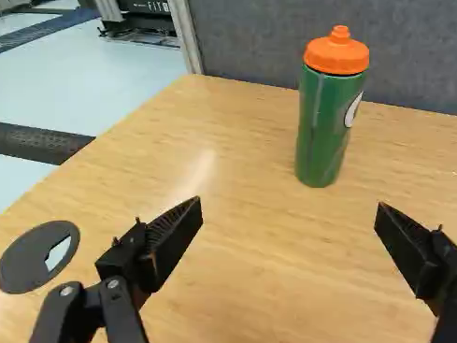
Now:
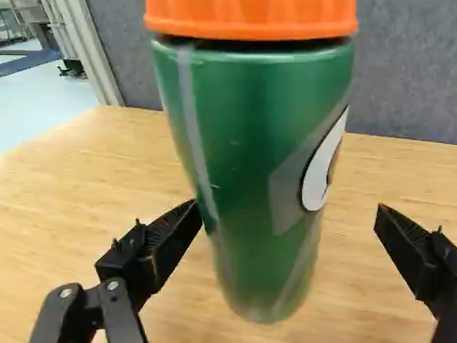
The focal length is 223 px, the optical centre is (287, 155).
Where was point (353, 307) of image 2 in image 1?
[358, 186]
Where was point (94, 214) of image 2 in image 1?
[217, 139]
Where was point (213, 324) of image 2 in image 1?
[292, 186]
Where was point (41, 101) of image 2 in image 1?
[88, 60]
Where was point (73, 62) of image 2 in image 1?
[112, 23]
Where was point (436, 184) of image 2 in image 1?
[420, 137]
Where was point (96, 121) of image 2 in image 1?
[191, 84]
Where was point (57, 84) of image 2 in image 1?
[99, 45]
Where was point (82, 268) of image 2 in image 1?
[223, 162]
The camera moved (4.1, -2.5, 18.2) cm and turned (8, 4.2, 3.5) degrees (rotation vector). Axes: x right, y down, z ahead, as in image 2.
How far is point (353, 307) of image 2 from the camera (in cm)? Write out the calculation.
Same point in image 1: (358, 186)
Lens distortion: small
Without the rotation = (358, 186) rotated by (-8, -4.2, -3.5) degrees = (345, 214)
Parallax in y = 214 - 307 = -93 px
Pixels from centre = 214 - 155 = 59 px
Depth = (focal length · move down - pixels from centre · move ahead) / parallax = (223 · (-2.5) - 59 · 18.2) / (-93) = (-557.5 - 1073.8) / (-93) = -1631.3 / (-93) = 17.5 cm
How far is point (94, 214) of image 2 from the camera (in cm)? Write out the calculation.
Same point in image 1: (217, 139)
Lens distortion: small
Without the rotation = (217, 139) rotated by (-8, -4.2, -3.5) degrees = (199, 175)
Parallax in x = 199 - 94 = 105 px
Pixels from centre = 199 - 287 = -88 px
Depth = (focal length · move right - pixels from centre · move ahead) / parallax = (223 · 4.1 - (-88) · 18.2) / 105 = (914.3 - (-1601.6)) / 105 = 2515.9 / 105 = 24.0 cm
